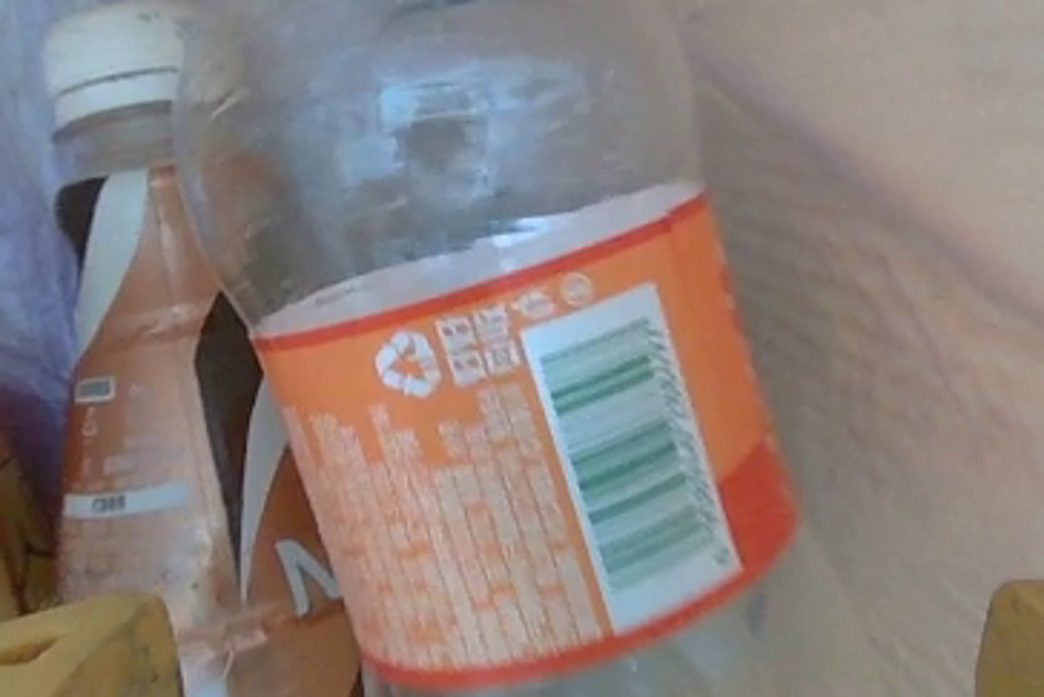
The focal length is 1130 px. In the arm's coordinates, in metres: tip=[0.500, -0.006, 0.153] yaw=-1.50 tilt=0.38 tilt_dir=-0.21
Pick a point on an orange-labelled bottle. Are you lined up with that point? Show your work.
Orange-labelled bottle: at (497, 397)
Going straight down, the gripper lands at: (554, 547)
Offset right in the picture ≈ -0.005 m
Offset up in the picture ≈ 0.015 m
Picture right, in the arm's axes = (cos(yaw), sin(yaw)) = (cos(-1.50), sin(-1.50)) = (0.071, -0.997)
Picture up, in the arm's axes = (-sin(yaw), cos(yaw)) = (0.997, 0.071)
Move = offset right * picture right + offset up * picture up = -0.005 * (0.071, -0.997) + 0.015 * (0.997, 0.071) = (0.015, 0.006) m
New position = tip + move = (0.500, -0.006) + (0.015, 0.006) = (0.515, 0.000) m
Length of the move = sqrt(0.015^2 + 0.006^2) = 0.016 m
Lined up (within 0.02 m)? 0.016 < 0.02, so yes
